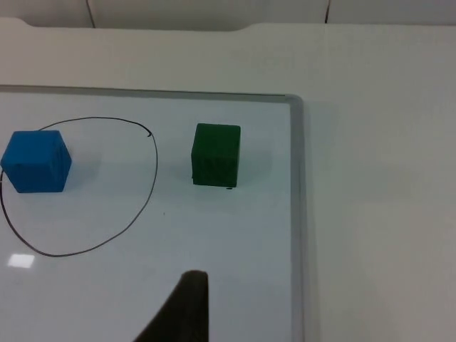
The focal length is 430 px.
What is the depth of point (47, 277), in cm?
41.6
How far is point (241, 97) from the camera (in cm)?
58.9
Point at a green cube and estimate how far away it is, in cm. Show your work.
Location: (217, 142)
Edges: (213, 185), (217, 125)
Size in the image = sqrt((217 - 213)^2 + (185 - 125)^2) = 60 px
Real size: about 6.7 cm
Distance from the camera = focal length * real size / size in the image = 430 * 6.7 / 60 = 48.0 cm
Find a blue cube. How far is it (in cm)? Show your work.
Location: (35, 163)
Edges: (34, 131), (36, 192)
Size in the image = sqrt((36 - 34)^2 + (192 - 131)^2) = 61 px
Real size: about 6.5 cm
Distance from the camera = focal length * real size / size in the image = 430 * 6.5 / 61 = 45.8 cm
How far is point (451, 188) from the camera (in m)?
0.481
